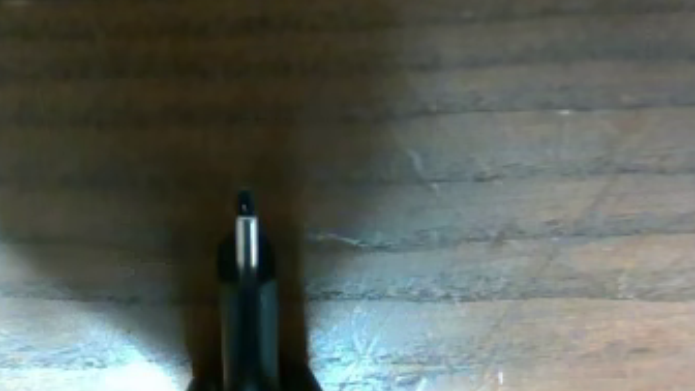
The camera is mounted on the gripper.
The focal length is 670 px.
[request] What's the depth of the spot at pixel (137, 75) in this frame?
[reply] 65 mm
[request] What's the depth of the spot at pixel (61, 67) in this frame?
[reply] 63 mm
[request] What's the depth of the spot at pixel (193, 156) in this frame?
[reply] 71 mm
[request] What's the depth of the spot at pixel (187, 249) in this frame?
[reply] 78 mm
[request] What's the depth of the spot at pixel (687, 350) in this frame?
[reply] 100 mm
